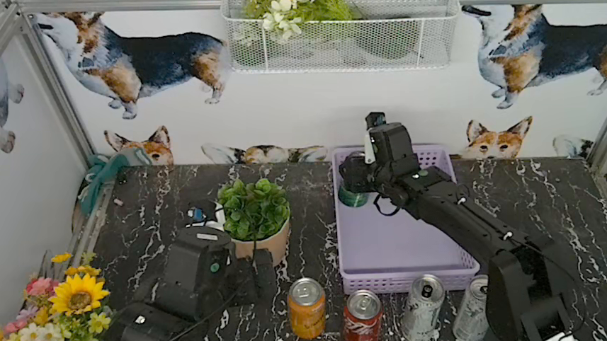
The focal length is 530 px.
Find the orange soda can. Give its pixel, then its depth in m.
(307, 298), 0.893 m
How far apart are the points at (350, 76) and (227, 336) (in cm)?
58.0
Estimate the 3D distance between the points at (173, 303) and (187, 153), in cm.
73.7
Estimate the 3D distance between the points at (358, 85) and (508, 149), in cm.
41.6
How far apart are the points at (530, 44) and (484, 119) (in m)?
0.20
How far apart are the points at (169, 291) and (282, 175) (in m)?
0.68
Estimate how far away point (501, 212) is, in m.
1.16
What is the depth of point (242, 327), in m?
0.98
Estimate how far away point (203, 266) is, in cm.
57.1
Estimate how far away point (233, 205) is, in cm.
96.4
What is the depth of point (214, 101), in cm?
114.2
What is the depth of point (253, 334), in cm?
96.5
